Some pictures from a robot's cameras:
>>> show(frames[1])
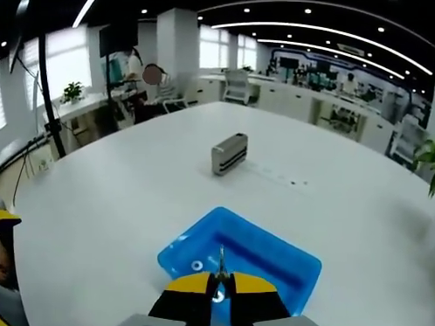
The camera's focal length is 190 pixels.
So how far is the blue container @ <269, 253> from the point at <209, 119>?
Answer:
approx. 65.8 centimeters
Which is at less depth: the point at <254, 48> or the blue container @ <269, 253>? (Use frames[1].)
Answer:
the blue container @ <269, 253>
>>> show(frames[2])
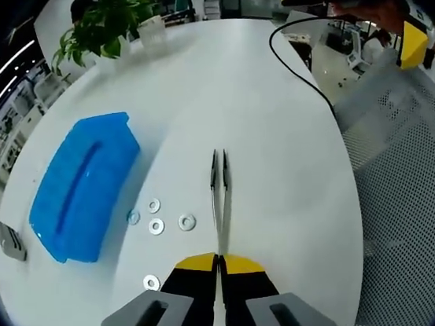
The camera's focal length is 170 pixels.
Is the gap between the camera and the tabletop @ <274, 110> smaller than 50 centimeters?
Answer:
yes
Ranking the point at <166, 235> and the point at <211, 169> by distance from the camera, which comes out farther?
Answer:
the point at <211, 169>
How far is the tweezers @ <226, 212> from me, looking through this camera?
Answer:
approx. 14.1 centimeters
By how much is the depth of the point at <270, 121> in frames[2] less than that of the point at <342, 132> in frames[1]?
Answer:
313.4 centimeters
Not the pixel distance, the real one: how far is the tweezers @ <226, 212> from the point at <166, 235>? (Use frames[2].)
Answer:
approx. 5.8 centimeters
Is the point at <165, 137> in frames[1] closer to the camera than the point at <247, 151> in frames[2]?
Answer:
no
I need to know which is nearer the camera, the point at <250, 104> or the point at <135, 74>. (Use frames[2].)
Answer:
the point at <250, 104>
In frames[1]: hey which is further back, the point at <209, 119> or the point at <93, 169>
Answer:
the point at <209, 119>
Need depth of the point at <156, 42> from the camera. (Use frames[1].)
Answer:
approx. 369.3 centimeters
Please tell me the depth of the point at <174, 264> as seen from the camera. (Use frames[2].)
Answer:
approx. 11.9 centimeters
